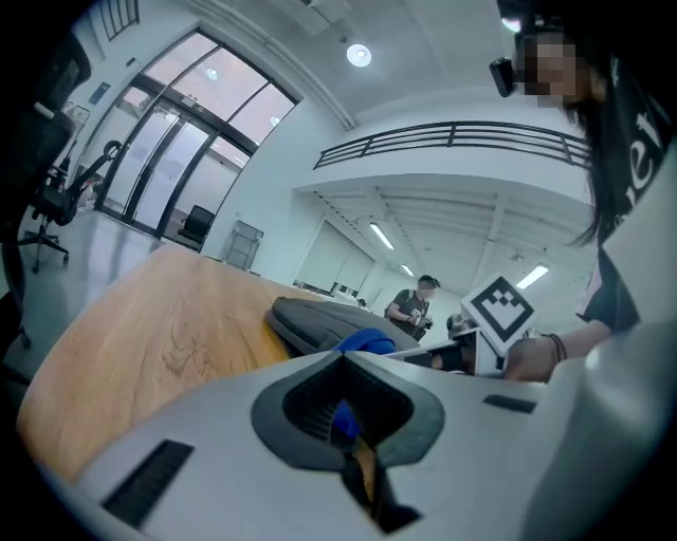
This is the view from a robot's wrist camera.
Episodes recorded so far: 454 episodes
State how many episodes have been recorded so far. So far, 454 episodes have been recorded.
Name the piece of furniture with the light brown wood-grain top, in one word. Table
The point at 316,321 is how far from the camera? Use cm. 32.8
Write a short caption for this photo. Two people working in a bright, high-ceilinged room
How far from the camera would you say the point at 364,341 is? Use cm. 20.2
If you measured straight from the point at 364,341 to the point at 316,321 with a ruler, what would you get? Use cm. 15.1
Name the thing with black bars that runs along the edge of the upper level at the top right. a black metal railing
